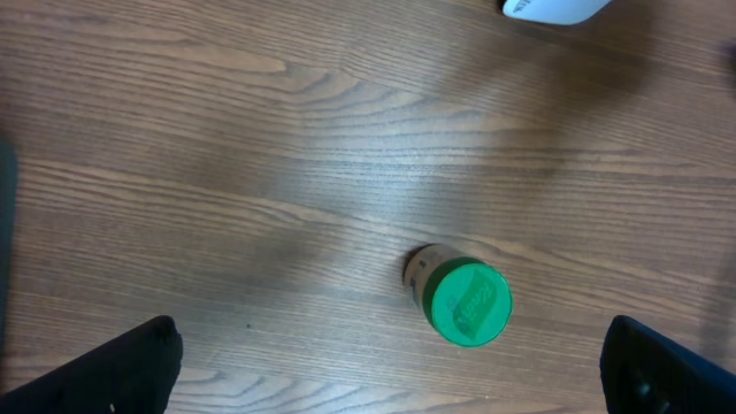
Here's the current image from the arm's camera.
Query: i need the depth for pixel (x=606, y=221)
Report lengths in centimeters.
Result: Roughly 39.0 centimeters.
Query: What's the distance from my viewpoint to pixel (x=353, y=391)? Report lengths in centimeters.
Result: It's about 35.9 centimeters away.
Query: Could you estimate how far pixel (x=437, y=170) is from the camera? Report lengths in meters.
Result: Approximately 0.357 meters.
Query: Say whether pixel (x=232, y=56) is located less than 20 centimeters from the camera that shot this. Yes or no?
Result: No.
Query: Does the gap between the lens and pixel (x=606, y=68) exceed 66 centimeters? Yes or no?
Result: No.
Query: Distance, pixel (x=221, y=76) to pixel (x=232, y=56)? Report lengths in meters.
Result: 0.020 meters
